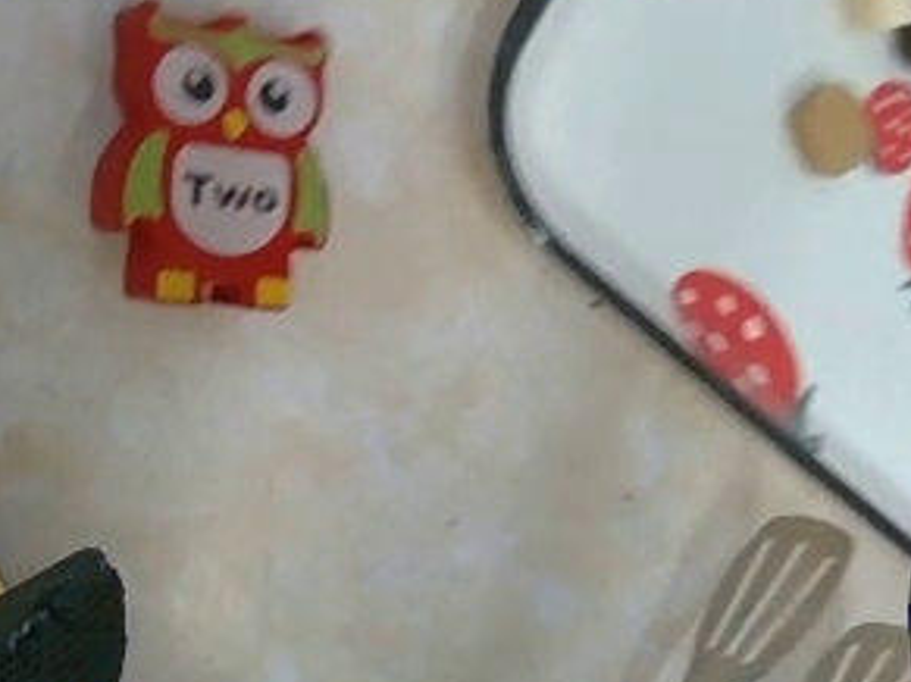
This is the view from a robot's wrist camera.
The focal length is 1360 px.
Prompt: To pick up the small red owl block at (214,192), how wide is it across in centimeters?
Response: 5.1

